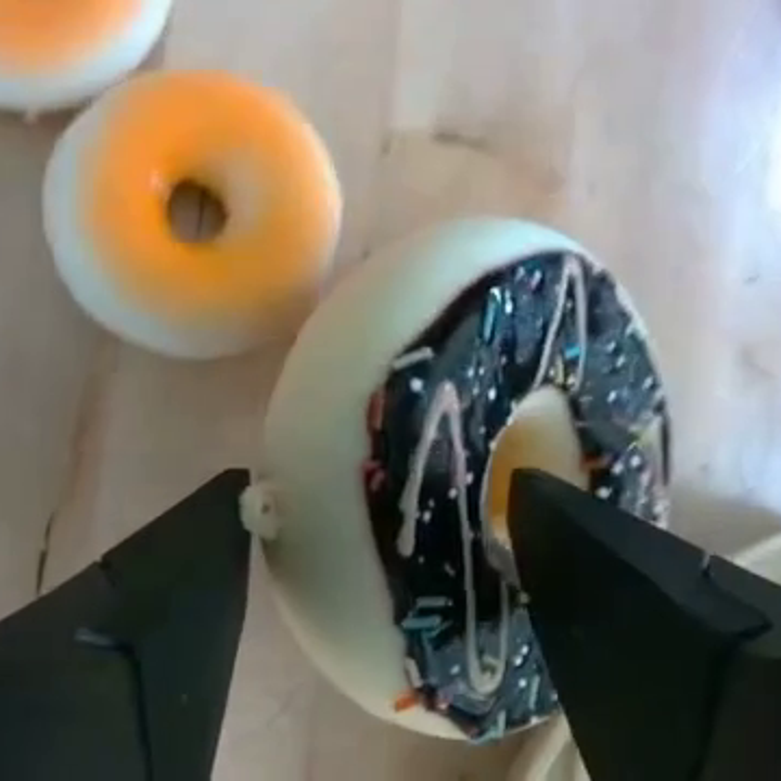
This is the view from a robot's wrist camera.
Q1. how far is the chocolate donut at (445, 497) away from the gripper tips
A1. The chocolate donut at (445, 497) is 0.4 inches away.

